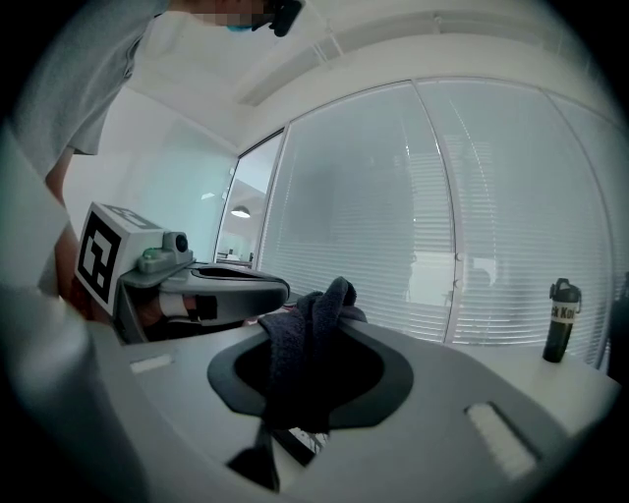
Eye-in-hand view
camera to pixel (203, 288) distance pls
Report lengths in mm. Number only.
79
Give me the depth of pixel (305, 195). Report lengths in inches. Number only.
34.8
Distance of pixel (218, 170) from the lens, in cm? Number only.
152.9
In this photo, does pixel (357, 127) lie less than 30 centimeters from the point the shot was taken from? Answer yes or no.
no
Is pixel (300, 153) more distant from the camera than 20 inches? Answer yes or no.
yes
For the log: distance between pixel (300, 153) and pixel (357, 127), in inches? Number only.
17.4
